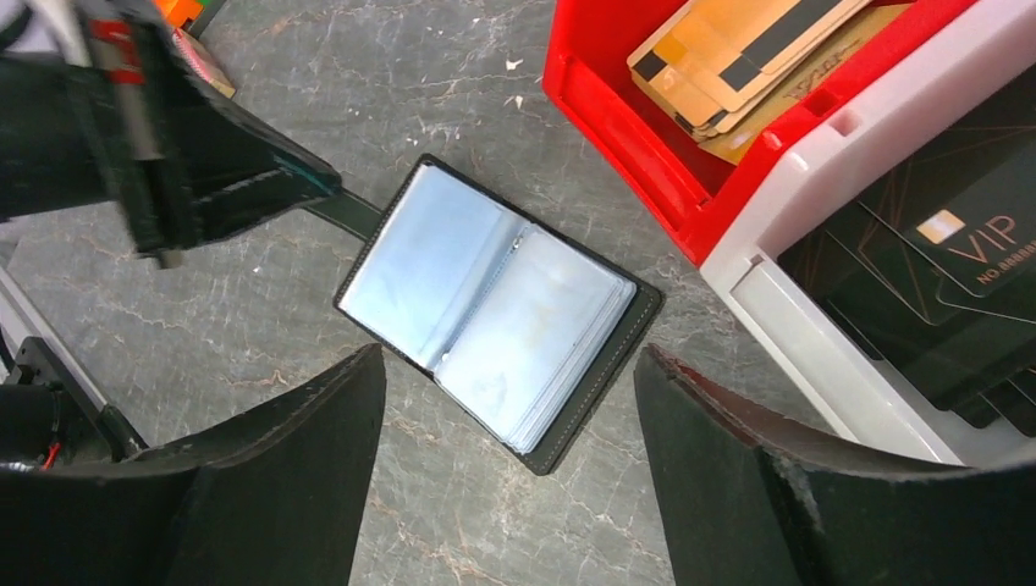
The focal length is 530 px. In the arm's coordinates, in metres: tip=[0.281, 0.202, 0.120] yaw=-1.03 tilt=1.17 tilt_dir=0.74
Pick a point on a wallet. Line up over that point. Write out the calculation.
Wallet: at (501, 308)
Going straight down, the gripper lands at: (613, 379)
Error right in the picture ≈ -0.053 m
Error up in the picture ≈ 0.038 m
Picture right, in the arm's axes = (cos(yaw), sin(yaw)) = (cos(-1.03), sin(-1.03)) = (0.515, -0.857)
Picture up, in the arm's axes = (-sin(yaw), cos(yaw)) = (0.857, 0.515)
Move = error right * picture right + error up * picture up = -0.053 * (0.515, -0.857) + 0.038 * (0.857, 0.515) = (0.005, 0.065) m
New position = tip + move = (0.281, 0.202) + (0.005, 0.065) = (0.286, 0.267) m
Length of the move = sqrt(0.005^2 + 0.065^2) = 0.065 m
Already lined up (within 0.02 m)? 0.065 >= 0.02, so no
